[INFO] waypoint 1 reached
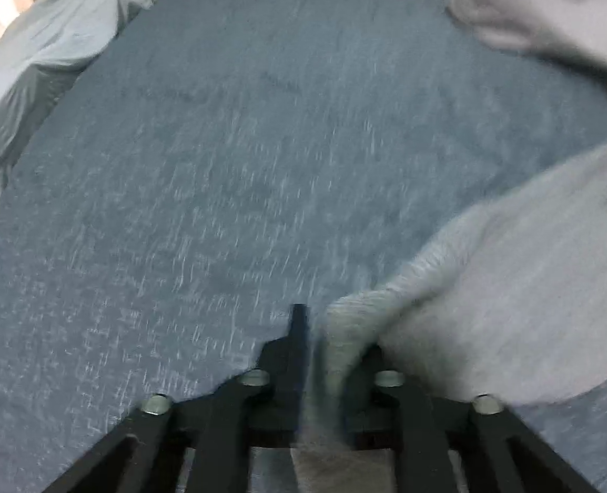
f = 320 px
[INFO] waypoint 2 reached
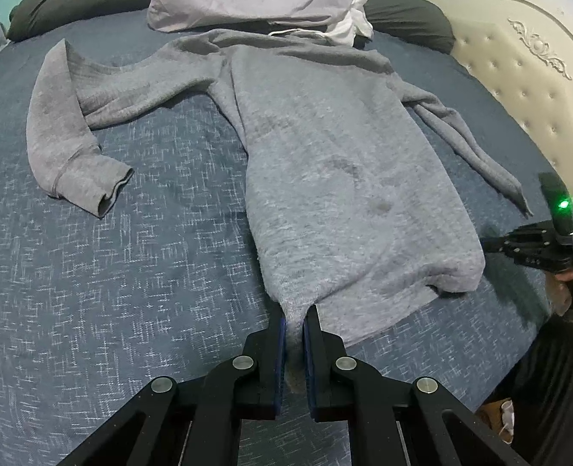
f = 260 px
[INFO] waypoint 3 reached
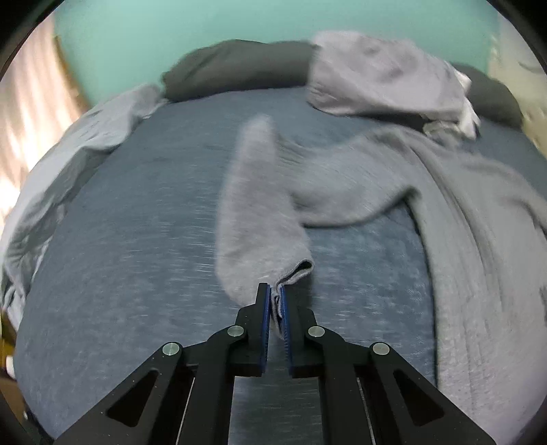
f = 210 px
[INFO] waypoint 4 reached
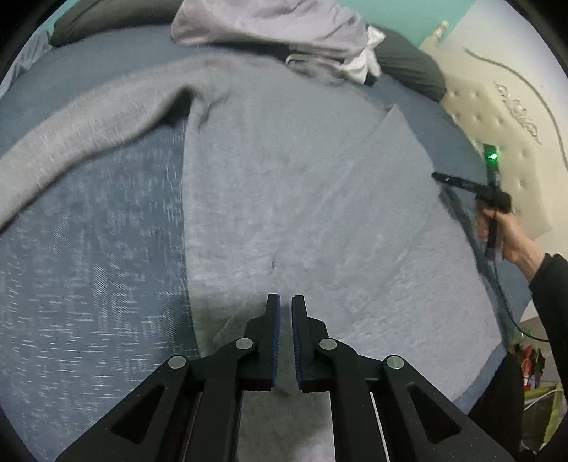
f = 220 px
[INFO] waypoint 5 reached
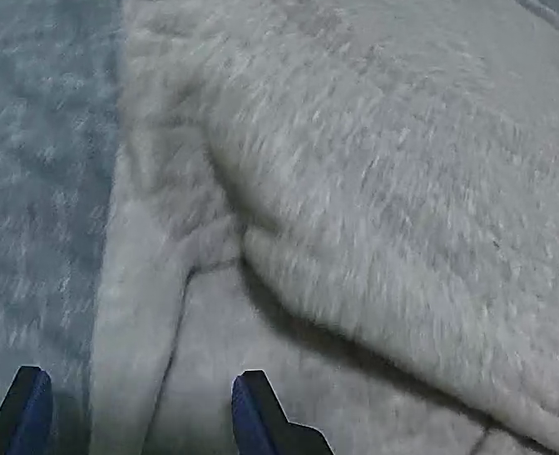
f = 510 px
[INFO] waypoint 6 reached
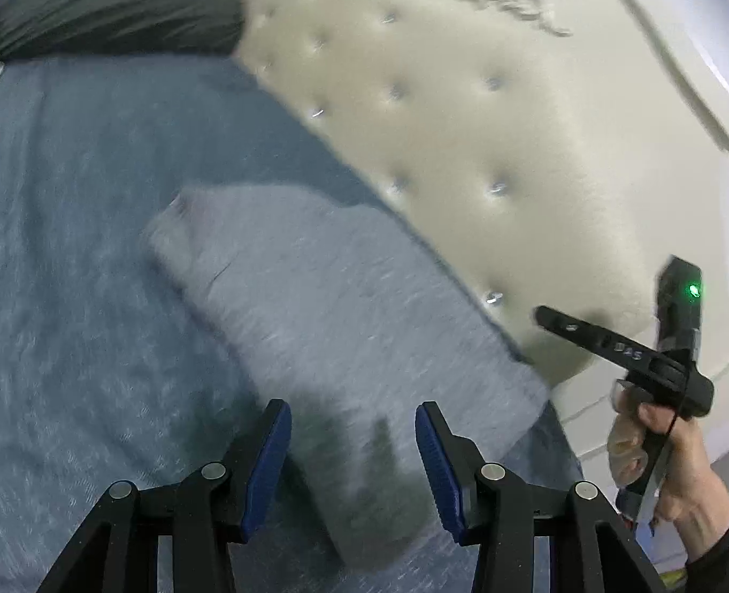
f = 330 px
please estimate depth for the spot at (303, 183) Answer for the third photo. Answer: Approx. 26.4 centimeters.
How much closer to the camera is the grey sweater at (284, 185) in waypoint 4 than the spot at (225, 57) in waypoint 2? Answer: 16.8 centimeters.
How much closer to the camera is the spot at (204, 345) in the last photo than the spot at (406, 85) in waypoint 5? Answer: 4.6 centimeters.
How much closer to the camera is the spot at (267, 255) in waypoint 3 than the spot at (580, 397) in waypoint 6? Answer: 18.8 centimeters.
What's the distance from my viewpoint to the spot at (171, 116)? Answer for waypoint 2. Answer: Approx. 28.6 centimeters.
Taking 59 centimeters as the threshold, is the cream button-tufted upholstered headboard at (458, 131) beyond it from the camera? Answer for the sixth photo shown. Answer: No.
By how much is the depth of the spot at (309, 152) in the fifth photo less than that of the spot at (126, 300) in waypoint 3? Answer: 3.0 centimeters.
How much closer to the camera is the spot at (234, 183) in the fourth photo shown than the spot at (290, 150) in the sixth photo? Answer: 22.9 centimeters.
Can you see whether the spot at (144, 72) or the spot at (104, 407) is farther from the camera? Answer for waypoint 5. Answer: The spot at (144, 72).
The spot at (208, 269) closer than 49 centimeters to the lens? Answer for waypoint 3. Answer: Yes.
